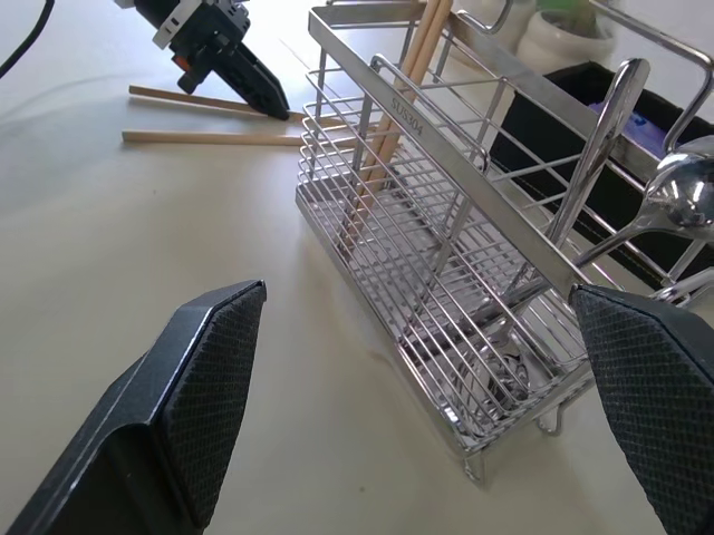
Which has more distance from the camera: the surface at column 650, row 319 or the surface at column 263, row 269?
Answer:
surface at column 263, row 269
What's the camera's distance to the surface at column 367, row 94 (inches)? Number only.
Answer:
8
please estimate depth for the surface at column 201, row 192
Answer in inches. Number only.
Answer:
13
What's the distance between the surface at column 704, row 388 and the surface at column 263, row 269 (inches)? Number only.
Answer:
10
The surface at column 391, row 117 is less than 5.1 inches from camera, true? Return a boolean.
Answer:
False
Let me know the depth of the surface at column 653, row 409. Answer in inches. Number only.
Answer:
3
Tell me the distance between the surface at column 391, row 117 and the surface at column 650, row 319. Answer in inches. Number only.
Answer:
6
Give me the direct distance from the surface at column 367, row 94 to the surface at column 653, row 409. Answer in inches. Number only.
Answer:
7
